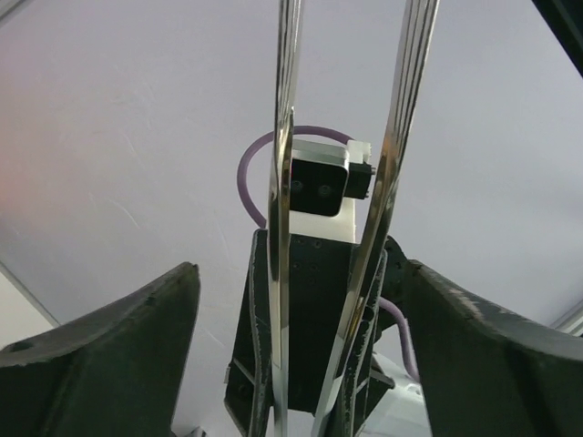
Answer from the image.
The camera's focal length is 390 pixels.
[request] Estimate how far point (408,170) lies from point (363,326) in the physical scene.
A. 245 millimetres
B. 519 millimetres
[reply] B
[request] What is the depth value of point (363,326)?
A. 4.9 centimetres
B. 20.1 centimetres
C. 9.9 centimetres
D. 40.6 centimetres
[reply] B
